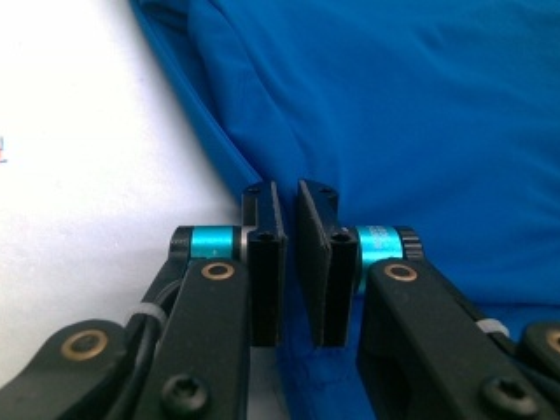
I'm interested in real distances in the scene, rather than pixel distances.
Prompt: How far is pixel (116, 151) to pixel (305, 112)?
Response: around 6.4 cm

Prompt: How far is pixel (158, 300) from me, looking through this camera?
Response: around 7.3 cm

Prompt: Pixel (294, 100) is how far from the camera?
Response: around 13.3 cm

Prompt: What distance is there between pixel (294, 100) and pixel (469, 219)?
Response: around 7.4 cm

Prompt: what depth is pixel (91, 53) at
Response: around 13.4 cm

Prompt: Please report the distance between the lens and pixel (116, 151).
Response: around 11.6 cm

Prompt: Range to pixel (552, 343)?
Response: around 6.0 cm

Prompt: How much distance separates the camera from pixel (305, 112)?
Response: around 13.2 cm

